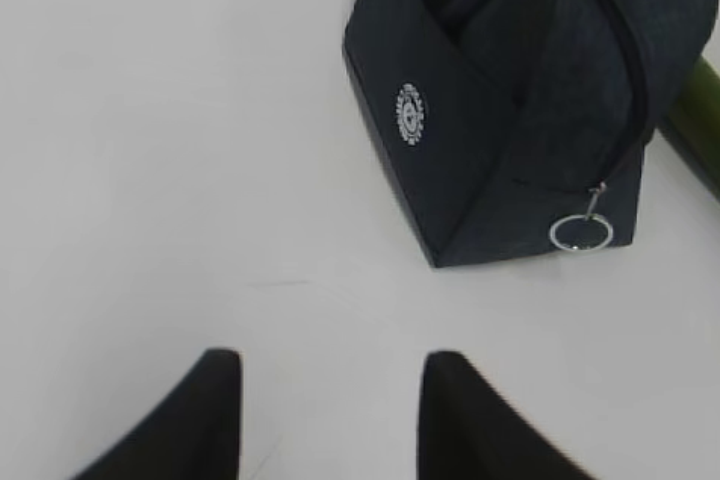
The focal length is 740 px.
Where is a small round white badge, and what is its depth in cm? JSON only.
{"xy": [412, 112], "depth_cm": 37.8}
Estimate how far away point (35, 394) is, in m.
0.329
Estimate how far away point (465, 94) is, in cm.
33.4
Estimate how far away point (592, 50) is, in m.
0.284
